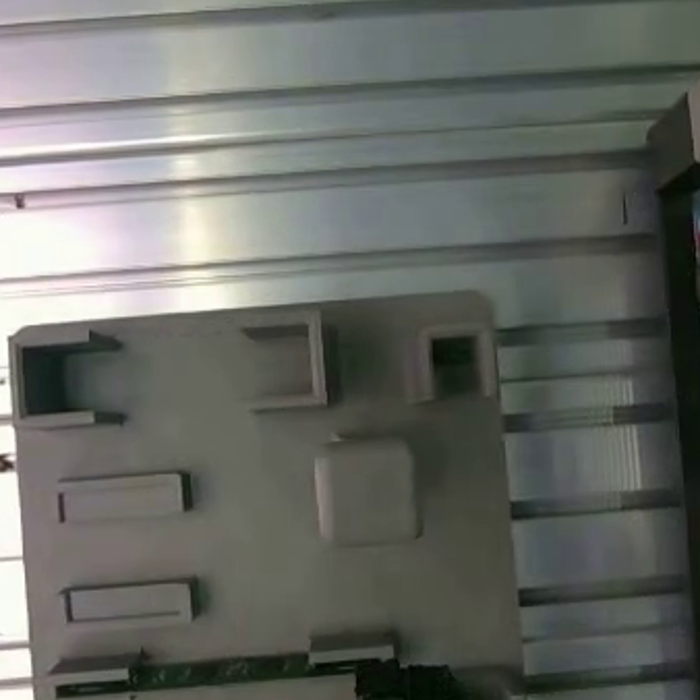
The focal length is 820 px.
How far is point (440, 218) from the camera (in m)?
0.379
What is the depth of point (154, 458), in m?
0.364
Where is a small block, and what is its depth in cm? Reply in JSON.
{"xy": [131, 498], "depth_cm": 35.5}
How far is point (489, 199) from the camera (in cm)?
38.0
